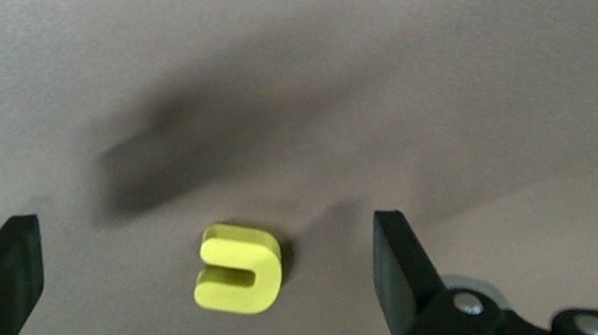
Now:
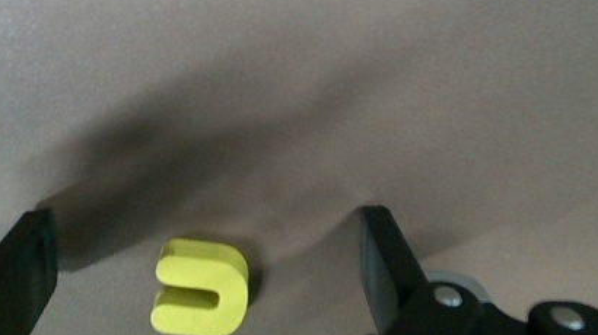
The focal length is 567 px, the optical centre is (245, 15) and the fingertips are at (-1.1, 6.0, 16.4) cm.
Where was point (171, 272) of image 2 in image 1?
[212, 253]
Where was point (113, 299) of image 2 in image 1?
[159, 276]
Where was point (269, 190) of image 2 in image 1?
[298, 176]
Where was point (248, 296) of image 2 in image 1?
[282, 274]
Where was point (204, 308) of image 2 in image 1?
[242, 285]
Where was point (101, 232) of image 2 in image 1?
[149, 214]
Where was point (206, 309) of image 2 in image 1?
[243, 287]
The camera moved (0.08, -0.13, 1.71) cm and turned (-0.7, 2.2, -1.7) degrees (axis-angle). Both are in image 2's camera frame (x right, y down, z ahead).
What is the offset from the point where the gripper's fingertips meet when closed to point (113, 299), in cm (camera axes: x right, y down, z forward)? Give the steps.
Same point in image 1: (159, 276)
Lens distortion: small
Corrected for the turn = (159, 276) rotated by (0.7, -2.2, 1.7) degrees = (129, 266)
Shift in y = 266 - 299 = -33 px
Pixels from centre = 266 - 15 = 251 px
Depth = (focal length * move down - pixels from centre * move ahead) / shift = (567 * (-0.13) - 251 * 1.71) / (-33) = (-73.71 - 429.21) / (-33) = -502.92 / (-33) = 15.2 cm
Right of the camera = (x - centre x) * depth / focal length = (113 - 245) * 15.2 / 567 = -3.5 cm
Down from the camera = (y - centre y) * depth / focal length = (299 - 15) * 15.2 / 567 = 7.6 cm
Offset = (right, down, depth) - fingertips = (-3.5, 7.6, 15.2) - (-1.1, 6.0, 16.4) = (-2.4, 1.6, -1.2) cm
Between the fingers? maybe
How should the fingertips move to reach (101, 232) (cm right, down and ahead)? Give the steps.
Same point in image 1: (149, 214)
Lens distortion: small
Corrected for the turn = (149, 214) rotated by (0.7, -2.2, 1.7) degrees = (121, 204)
Shift in y = 204 - 232 = -28 px
Pixels from centre = 204 - 15 = 189 px
Depth = (focal length * move down - pixels from centre * move ahead) / shift = (567 * (-0.13) - 189 * 1.71) / (-28) = (-73.71 - 323.19) / (-28) = -396.9 / (-28) = 14.2 cm
Right of the camera = (x - centre x) * depth / focal length = (101 - 245) * 14.2 / 567 = -3.6 cm
Down from the camera = (y - centre y) * depth / focal length = (232 - 15) * 14.2 / 567 = 5.4 cm
Offset = (right, down, depth) - fingertips = (-3.6, 5.4, 14.2) - (-1.1, 6.0, 16.4) = (-2.5, -0.6, -2.2) cm
Between the fingers? maybe
